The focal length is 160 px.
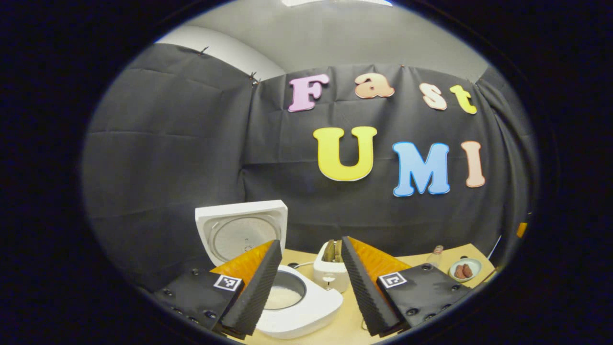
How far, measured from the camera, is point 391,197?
27.78 inches

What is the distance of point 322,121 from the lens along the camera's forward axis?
84.5 cm

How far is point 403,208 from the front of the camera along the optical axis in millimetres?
679

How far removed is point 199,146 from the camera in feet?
2.270

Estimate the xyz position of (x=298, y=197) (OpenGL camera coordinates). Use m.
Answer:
(-0.055, -0.149, -0.879)

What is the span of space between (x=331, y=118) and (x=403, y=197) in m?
0.647

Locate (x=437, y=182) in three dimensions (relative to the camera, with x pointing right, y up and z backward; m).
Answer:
(0.683, -0.046, -0.593)

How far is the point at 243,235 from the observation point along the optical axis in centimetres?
37.7

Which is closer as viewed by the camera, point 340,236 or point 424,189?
point 424,189

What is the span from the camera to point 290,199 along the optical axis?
89.5 cm

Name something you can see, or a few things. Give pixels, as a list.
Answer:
- rice cooker [307, 307]

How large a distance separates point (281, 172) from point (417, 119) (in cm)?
89.4

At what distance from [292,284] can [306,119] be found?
0.939m

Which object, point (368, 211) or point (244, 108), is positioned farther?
point (244, 108)

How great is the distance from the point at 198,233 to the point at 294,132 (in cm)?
89.5

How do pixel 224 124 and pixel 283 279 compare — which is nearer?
pixel 283 279

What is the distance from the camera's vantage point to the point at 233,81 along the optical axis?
84.5 cm

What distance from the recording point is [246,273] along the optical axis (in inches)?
3.13
